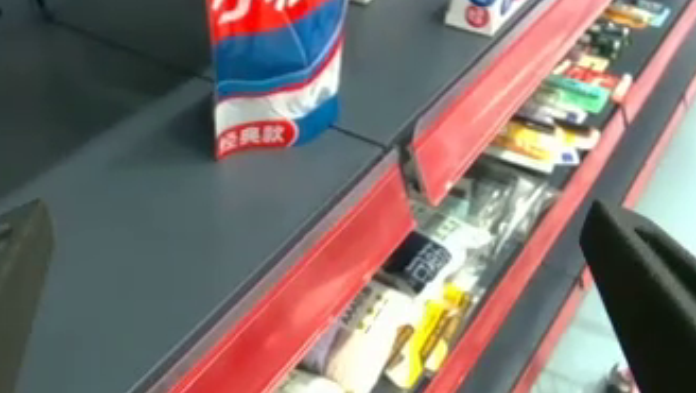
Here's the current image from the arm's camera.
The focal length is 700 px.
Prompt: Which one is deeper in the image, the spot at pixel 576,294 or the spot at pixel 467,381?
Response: The spot at pixel 576,294.

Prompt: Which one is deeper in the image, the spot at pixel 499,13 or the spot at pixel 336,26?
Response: The spot at pixel 499,13.

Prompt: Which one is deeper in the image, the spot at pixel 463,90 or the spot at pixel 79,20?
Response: The spot at pixel 79,20.

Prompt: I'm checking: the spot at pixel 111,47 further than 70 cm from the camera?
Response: Nope.

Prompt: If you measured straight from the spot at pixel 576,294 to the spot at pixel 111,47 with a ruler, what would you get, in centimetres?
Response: Approx. 117.5 cm.

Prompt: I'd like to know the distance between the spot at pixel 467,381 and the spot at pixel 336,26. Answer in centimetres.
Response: Approx. 98.1 cm.

